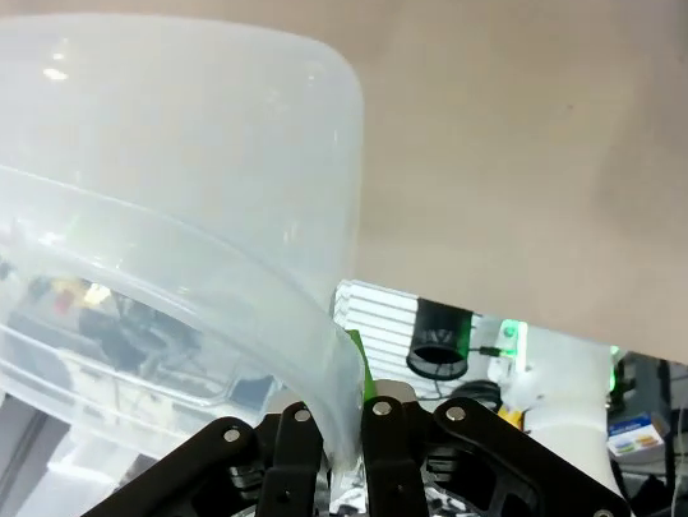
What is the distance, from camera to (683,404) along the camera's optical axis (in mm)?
1857

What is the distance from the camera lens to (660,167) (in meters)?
0.26

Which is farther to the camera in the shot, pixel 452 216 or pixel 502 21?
pixel 452 216

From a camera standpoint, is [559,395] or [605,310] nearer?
[605,310]

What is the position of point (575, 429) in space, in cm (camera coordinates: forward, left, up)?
(44.2, -25.5, -18.6)

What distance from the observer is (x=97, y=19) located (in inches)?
10.68

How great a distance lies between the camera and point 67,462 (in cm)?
90.7

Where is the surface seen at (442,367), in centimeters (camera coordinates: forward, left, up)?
(59.0, -12.9, -14.2)

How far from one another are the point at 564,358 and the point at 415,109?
379 mm

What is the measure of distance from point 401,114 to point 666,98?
6.97 inches

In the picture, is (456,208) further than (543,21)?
Yes

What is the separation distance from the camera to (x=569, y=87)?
247mm

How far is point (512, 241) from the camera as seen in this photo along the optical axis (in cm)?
34.5

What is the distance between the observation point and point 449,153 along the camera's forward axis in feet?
1.00

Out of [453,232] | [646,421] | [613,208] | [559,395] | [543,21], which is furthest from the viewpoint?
[646,421]

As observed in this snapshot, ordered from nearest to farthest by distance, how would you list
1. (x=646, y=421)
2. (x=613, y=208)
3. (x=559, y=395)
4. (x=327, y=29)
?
(x=327, y=29) < (x=613, y=208) < (x=559, y=395) < (x=646, y=421)

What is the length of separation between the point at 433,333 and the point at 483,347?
0.08 metres

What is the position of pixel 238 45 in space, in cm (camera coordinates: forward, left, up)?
(26.6, 6.6, 13.4)

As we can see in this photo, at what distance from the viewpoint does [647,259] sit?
31.9cm

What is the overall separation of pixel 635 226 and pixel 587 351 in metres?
0.26

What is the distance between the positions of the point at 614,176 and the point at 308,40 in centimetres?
22.4

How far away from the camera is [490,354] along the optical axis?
59.8 cm

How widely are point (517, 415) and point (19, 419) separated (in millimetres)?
3097
